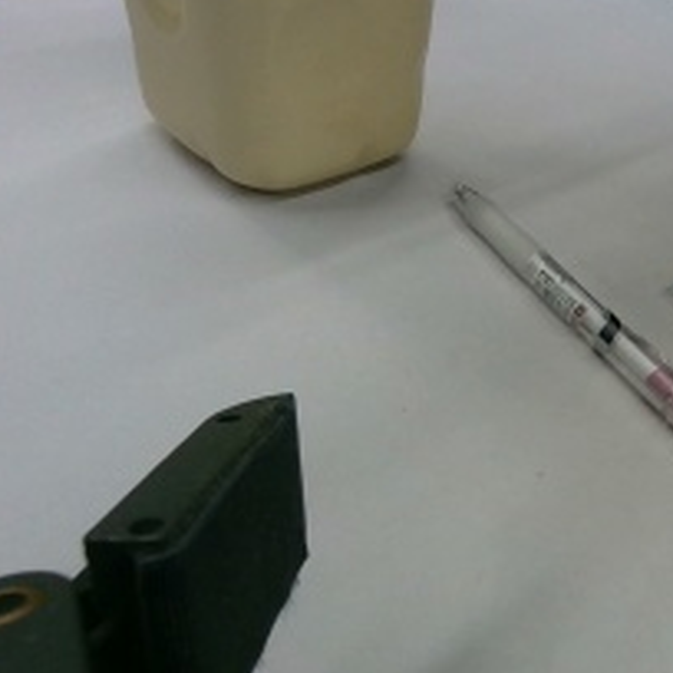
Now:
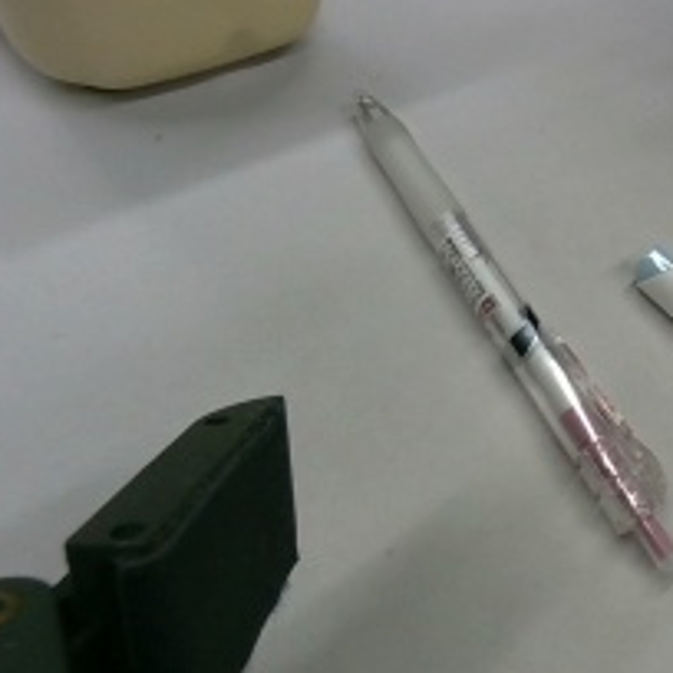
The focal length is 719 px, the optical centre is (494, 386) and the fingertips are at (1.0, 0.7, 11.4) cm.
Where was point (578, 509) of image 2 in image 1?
[666, 442]
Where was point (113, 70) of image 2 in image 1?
[284, 171]
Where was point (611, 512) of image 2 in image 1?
out of view
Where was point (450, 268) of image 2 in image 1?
[544, 293]
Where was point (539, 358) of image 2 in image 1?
[623, 344]
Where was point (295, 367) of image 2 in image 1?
[445, 360]
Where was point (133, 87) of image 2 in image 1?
[293, 188]
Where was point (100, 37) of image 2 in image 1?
[282, 149]
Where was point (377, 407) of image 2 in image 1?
[509, 383]
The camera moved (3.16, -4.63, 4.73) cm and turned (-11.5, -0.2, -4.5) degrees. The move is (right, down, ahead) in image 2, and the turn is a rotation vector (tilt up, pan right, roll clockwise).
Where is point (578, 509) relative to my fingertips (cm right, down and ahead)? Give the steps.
Same point in image 1: (666, 442)
Lens distortion: small
Without the rotation = (666, 442) rotated by (11.5, 0.2, 4.5) degrees = (670, 311)
Parallax in y = 311 - 509 = -198 px
Pixels from centre = 311 - 386 = -75 px
Depth = (focal length · move down - pixels from centre · move ahead) / parallax = (719 · (-4.63) - (-75) · 4.73) / (-198) = (-3328.97 - (-354.75)) / (-198) = -2974.22 / (-198) = 15.0 cm
Right of the camera = (x - centre x) · depth / focal length = (578 - 494) · 15.0 / 719 = 1.8 cm
Down from the camera = (y - centre y) · depth / focal length = (509 - 386) · 15.0 / 719 = 2.6 cm
From the fingertips = (right, down, depth) - fingertips = (1.8, 2.6, 15.0) - (1.0, 0.7, 11.4) = (0.8, 1.9, 3.6) cm
Between the fingers? no
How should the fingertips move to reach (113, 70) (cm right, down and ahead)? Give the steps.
Same point in image 1: (284, 171)
Lens distortion: small
Without the rotation = (284, 171) rotated by (11.5, 0.2, 4.5) degrees = (293, -16)
Parallax in x = 293 - 113 = 180 px
Pixels from centre = 293 - 494 = -201 px
Depth = (focal length · move right - pixels from centre · move ahead) / parallax = (719 · 3.16 - (-201) · 4.73) / 180 = (2272.04 - (-950.73)) / 180 = 3222.77 / 180 = 17.9 cm
Right of the camera ≈ -9.6 cm
Down from the camera ≈ -8.0 cm
From the fingertips = (right, down, depth) - fingertips = (-9.6, -8.0, 17.9) - (1.0, 0.7, 11.4) = (-10.6, -8.7, 6.5) cm
Between the fingers? no
